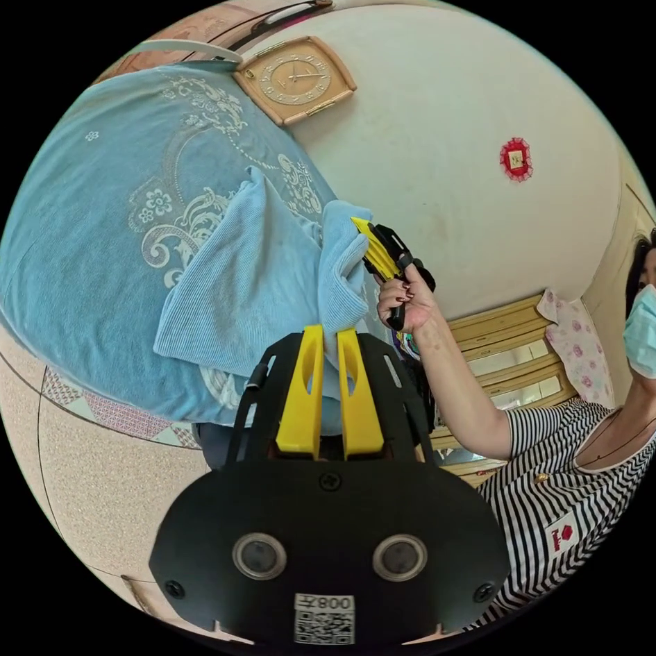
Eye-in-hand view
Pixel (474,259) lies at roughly 52.3 inches from the camera.
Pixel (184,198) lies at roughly 8.2 inches from the camera.
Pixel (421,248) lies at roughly 51.6 inches from the camera.
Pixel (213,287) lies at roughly 7.9 inches from the camera.
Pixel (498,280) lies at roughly 57.8 inches from the camera.
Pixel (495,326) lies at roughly 69.0 inches from the camera.
